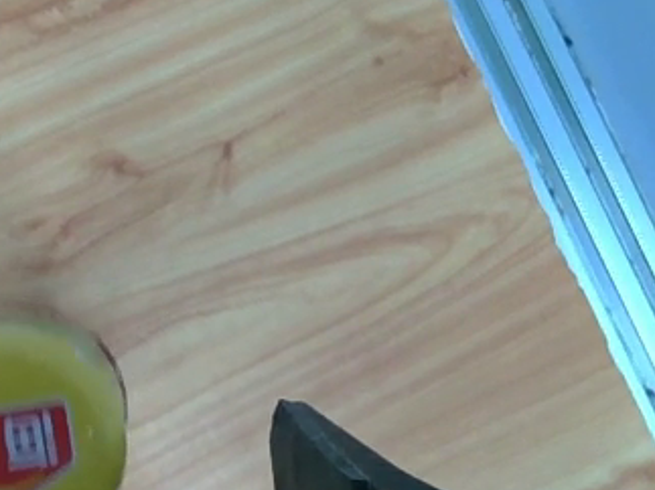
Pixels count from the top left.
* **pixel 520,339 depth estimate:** 34.6 cm.
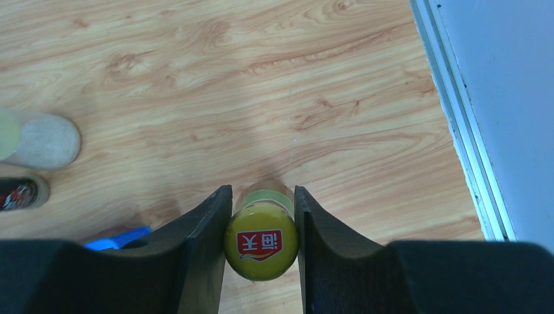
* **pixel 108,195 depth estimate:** 32.6 cm.
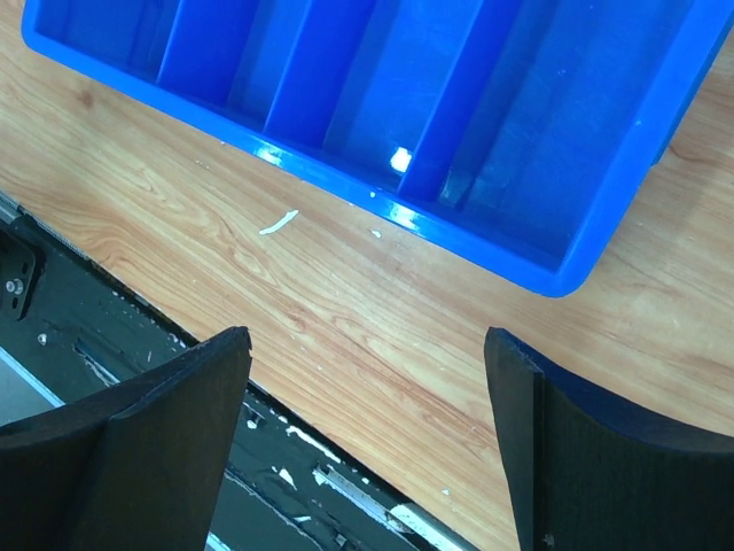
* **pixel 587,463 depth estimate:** 7.2 cm.
